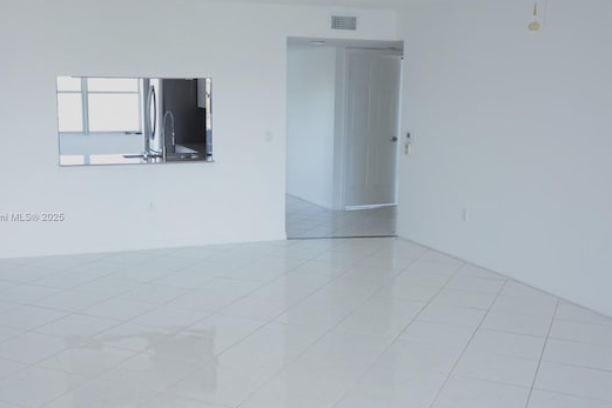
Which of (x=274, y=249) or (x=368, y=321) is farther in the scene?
(x=274, y=249)

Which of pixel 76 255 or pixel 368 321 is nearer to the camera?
pixel 368 321

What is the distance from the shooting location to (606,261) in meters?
4.69

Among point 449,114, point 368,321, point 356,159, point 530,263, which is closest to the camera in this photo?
point 368,321

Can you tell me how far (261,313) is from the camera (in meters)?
4.63

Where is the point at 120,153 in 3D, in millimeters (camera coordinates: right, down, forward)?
(-1769, -481, 6437)

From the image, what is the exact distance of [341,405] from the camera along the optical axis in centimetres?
325

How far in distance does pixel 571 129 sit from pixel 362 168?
13.6 feet

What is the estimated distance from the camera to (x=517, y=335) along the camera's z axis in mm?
4269

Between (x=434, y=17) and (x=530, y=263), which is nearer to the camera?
(x=530, y=263)

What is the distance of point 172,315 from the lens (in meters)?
4.54

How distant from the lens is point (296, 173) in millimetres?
9776

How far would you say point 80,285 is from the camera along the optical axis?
17.2 ft

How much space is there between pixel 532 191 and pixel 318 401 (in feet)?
9.55

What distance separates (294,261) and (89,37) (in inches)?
107

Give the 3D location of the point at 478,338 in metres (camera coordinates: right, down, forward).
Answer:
(1.07, 0.83, 4.21)

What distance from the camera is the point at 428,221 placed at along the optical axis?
269 inches

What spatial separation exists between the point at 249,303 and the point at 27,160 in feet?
8.62

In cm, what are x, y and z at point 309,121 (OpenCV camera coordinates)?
(5, -113, 936)

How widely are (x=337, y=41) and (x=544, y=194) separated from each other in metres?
3.07

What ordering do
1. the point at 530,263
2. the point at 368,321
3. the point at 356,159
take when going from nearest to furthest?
the point at 368,321, the point at 530,263, the point at 356,159

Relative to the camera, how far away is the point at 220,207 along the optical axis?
22.2 ft

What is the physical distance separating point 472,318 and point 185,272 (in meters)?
2.41
